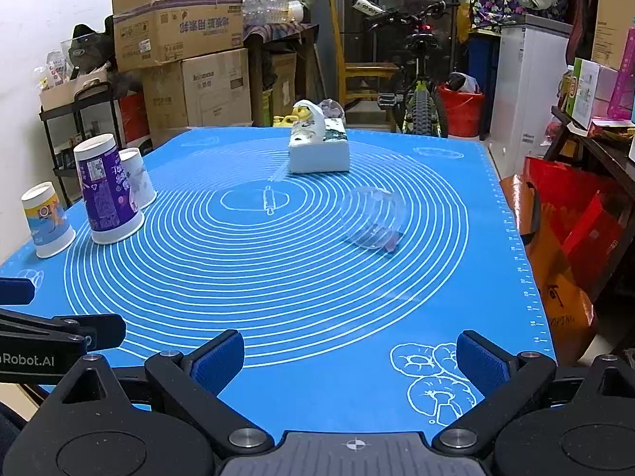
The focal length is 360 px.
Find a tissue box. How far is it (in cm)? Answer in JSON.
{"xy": [310, 154], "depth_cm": 51.4}
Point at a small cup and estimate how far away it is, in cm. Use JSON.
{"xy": [52, 232], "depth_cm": 34.2}
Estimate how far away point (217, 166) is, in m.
0.57
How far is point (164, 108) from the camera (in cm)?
111.0
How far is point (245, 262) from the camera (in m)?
0.35
